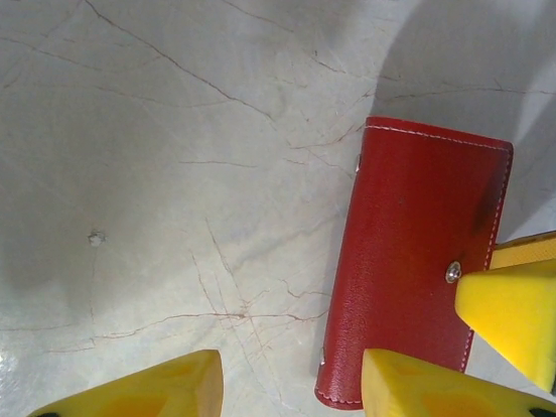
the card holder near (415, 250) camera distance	142 millimeters.
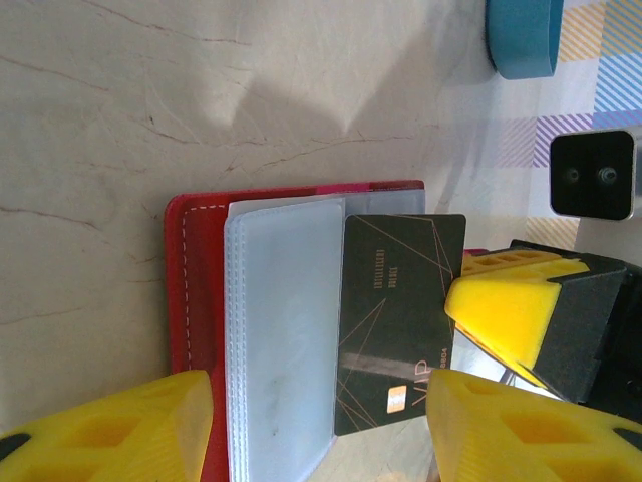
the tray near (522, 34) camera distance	291 millimeters.
